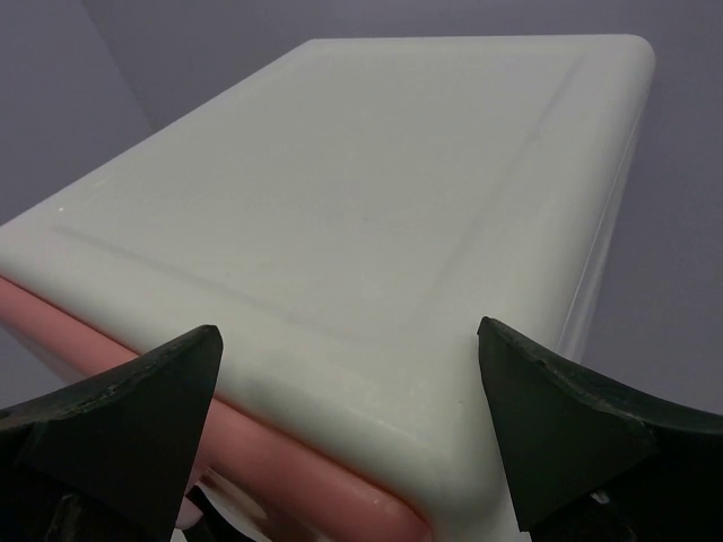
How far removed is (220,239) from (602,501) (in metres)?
0.19

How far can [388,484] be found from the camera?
0.12 m

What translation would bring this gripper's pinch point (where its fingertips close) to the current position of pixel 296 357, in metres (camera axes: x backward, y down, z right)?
(-0.006, 0.010, -0.018)

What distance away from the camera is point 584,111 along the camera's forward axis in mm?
241

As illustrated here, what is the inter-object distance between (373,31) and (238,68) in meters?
0.20

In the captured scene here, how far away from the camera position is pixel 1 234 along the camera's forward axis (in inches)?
10.25

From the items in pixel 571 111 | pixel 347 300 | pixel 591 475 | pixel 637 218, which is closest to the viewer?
pixel 591 475

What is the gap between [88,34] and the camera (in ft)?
1.96

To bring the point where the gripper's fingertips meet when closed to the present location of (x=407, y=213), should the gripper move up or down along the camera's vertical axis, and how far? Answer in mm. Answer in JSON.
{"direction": "up", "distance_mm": 47}

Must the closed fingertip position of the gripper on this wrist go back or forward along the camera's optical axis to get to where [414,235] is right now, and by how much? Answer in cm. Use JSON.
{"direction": "forward", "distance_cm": 4.3}

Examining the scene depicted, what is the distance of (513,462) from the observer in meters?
0.12

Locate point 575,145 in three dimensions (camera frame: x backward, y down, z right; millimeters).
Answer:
(-220, -64, 105)

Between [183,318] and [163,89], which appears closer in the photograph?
[183,318]

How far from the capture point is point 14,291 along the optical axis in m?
0.23

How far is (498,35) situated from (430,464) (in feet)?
1.16

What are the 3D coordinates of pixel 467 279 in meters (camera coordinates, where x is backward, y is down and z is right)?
(-0.168, 0.002, 0.039)

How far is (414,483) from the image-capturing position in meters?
0.12

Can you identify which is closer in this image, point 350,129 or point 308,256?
point 308,256

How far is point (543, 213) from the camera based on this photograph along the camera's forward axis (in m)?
0.19

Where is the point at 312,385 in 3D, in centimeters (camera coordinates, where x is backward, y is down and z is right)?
(-14.6, 3.6, -1.7)

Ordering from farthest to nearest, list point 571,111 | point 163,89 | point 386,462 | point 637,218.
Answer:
point 163,89 → point 637,218 → point 571,111 → point 386,462

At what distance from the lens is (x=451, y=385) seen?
0.14 meters

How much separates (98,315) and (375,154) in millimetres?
159

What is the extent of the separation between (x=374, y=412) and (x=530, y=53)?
0.933 ft

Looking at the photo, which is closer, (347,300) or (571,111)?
(347,300)

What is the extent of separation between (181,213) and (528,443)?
20.4cm

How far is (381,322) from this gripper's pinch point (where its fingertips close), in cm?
1.6
